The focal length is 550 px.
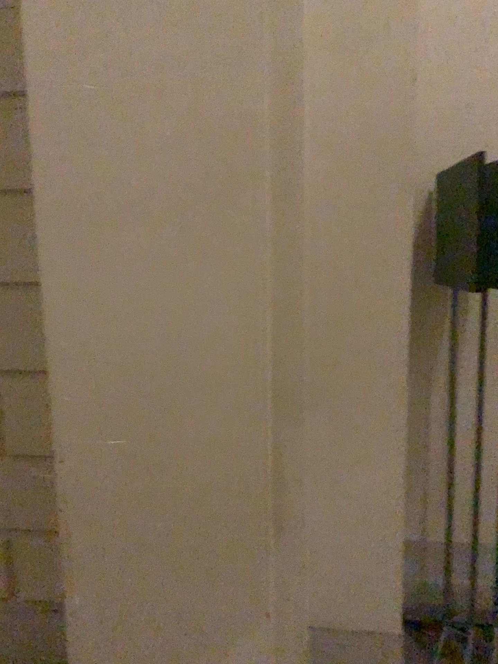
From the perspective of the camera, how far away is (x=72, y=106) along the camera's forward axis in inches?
51.4

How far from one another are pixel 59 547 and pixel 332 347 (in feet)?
3.75

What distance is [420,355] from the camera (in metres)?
2.20

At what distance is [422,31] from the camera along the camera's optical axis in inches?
77.2

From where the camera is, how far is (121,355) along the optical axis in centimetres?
138

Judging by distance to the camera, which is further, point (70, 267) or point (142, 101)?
point (70, 267)

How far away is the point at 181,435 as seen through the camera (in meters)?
1.39

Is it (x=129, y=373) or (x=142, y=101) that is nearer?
(x=142, y=101)

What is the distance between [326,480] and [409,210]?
849 mm

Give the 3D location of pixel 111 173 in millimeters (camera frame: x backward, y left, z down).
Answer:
(-1315, 326, -360)

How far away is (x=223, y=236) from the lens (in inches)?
51.3

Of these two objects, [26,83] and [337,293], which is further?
[337,293]

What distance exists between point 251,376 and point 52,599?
1.19 metres

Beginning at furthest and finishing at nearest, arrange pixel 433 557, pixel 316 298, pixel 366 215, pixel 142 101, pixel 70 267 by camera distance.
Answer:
pixel 433 557, pixel 366 215, pixel 316 298, pixel 70 267, pixel 142 101

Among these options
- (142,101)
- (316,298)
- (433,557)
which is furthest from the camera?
(433,557)

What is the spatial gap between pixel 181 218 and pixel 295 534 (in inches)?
33.8

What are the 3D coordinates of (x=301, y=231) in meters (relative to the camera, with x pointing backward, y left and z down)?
(-1.34, -0.13, -0.23)

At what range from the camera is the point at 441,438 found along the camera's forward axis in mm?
2223

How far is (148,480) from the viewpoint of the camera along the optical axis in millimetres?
1419

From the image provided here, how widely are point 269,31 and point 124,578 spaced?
1.42 meters

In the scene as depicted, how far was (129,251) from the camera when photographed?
1.34 metres

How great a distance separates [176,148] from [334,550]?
1295 millimetres

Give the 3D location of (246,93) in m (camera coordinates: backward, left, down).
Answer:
(-1.25, 0.00, -0.53)
